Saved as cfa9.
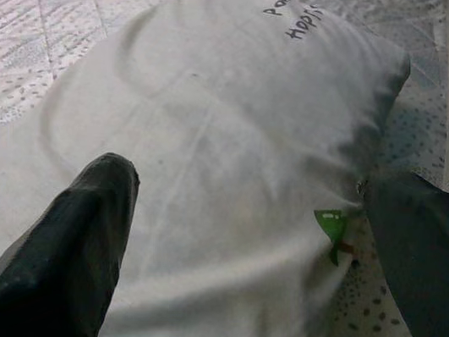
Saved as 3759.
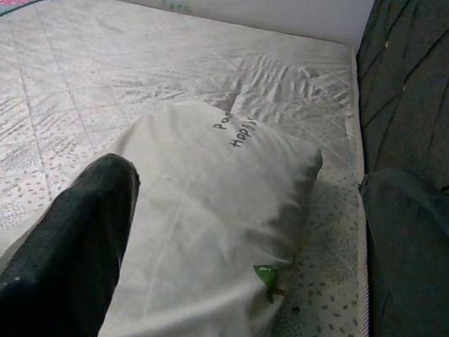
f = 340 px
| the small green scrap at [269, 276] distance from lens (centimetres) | 36 |
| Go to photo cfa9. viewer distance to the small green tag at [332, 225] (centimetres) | 24 |
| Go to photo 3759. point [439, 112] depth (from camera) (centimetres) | 44 |
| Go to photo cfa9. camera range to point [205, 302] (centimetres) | 19 |
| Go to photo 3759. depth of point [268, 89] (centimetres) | 94 |
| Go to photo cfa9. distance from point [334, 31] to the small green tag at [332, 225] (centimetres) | 24 |
